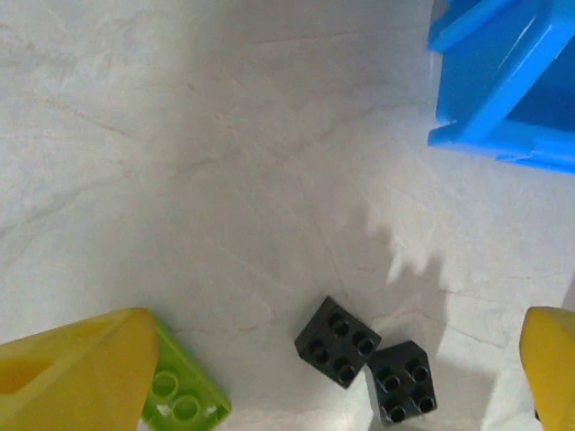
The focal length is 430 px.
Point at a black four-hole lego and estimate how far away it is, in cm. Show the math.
Position in the image: (336, 343)
Edge pixels: (308, 322), (365, 364)
Apparent size = sqrt((365 - 308)^2 + (364 - 322)^2) = 71 px
Actual size: about 3.5 cm
Distance from the camera = focal length * actual size / apparent size = 430 * 3.5 / 71 = 21.2 cm
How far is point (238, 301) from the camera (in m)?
0.22
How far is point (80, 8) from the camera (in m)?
0.21
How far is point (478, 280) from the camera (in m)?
0.26
